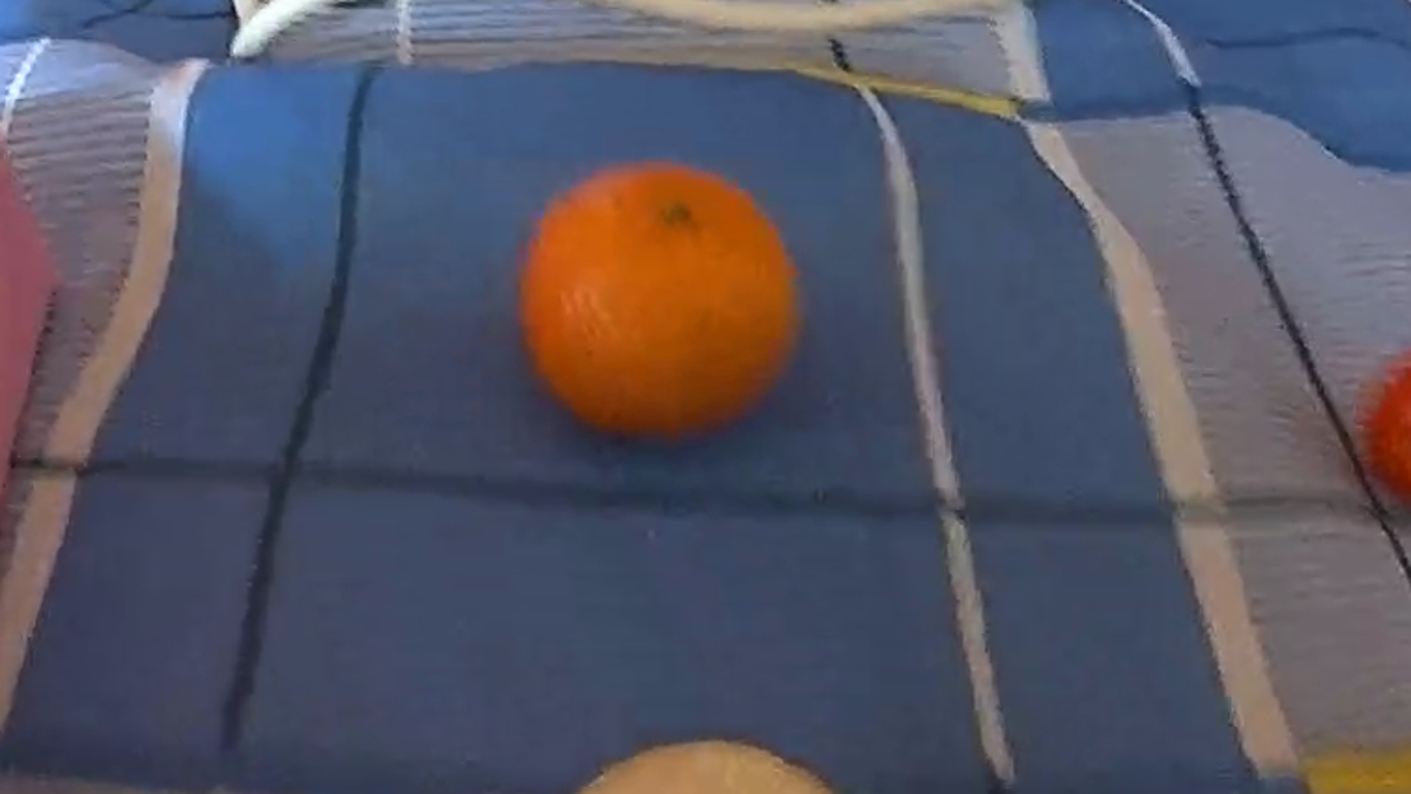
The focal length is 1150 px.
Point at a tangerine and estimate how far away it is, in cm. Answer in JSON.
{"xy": [656, 290], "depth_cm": 14.8}
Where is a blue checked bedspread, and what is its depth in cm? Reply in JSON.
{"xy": [1051, 559], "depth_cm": 15.6}
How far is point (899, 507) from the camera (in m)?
0.160
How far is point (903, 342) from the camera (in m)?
0.179
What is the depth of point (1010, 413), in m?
0.172
